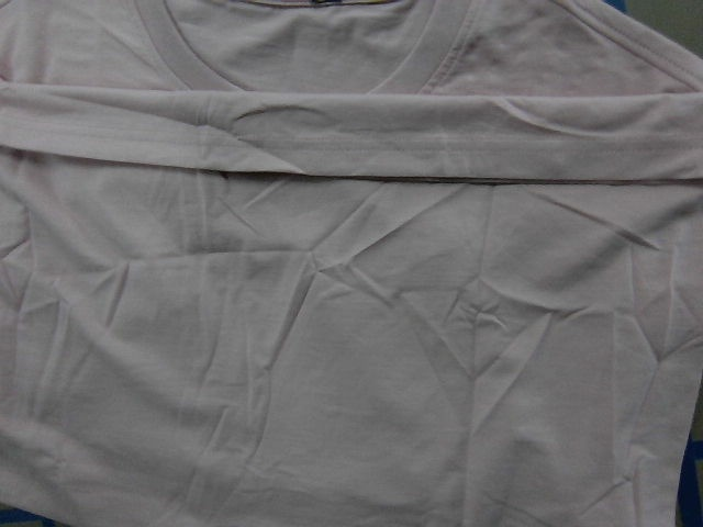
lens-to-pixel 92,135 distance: 29 cm
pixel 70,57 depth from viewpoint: 29 cm
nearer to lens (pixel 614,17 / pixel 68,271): pixel 614,17
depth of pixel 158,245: 29 cm
